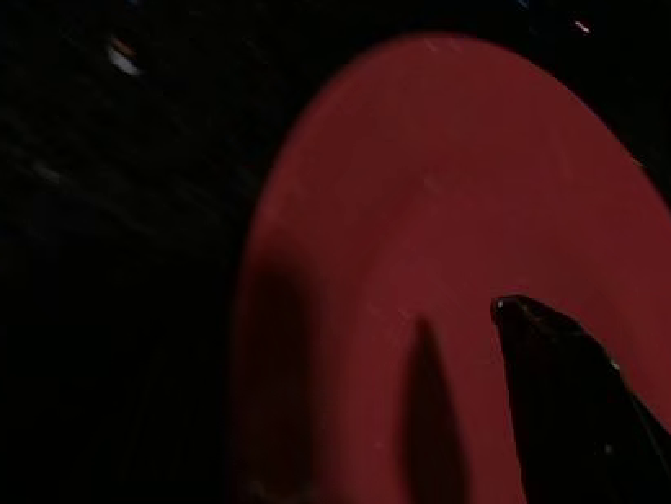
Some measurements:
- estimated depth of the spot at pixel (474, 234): 17.6 cm.
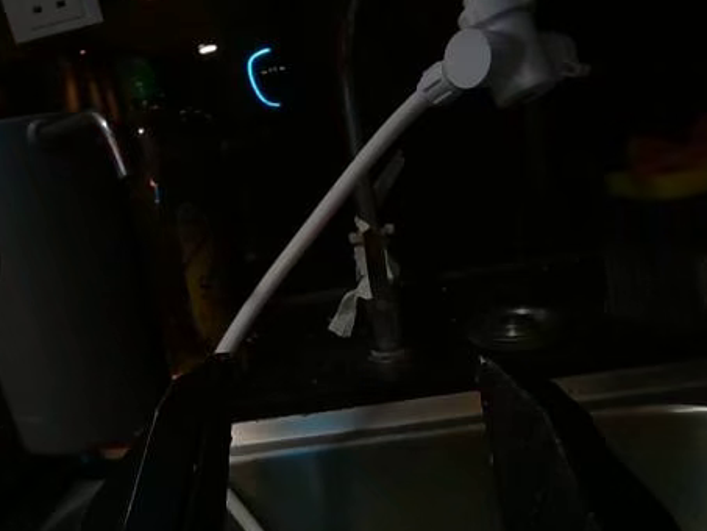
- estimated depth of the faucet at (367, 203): 48.5 cm.
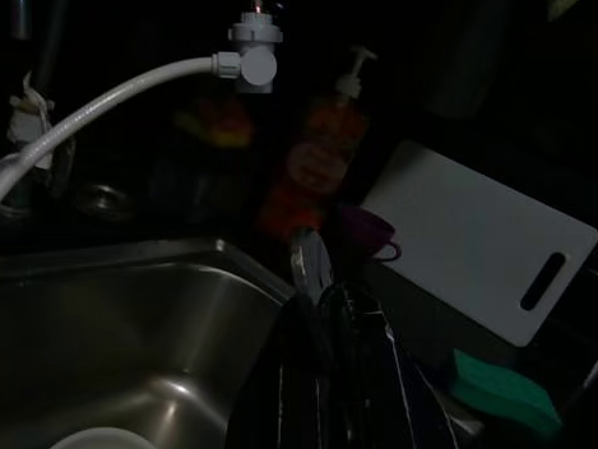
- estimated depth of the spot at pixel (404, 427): 6.8 cm.
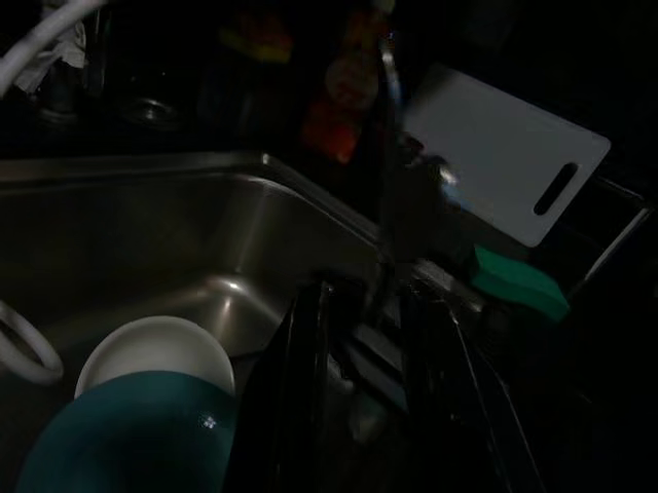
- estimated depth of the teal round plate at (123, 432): 36.1 cm.
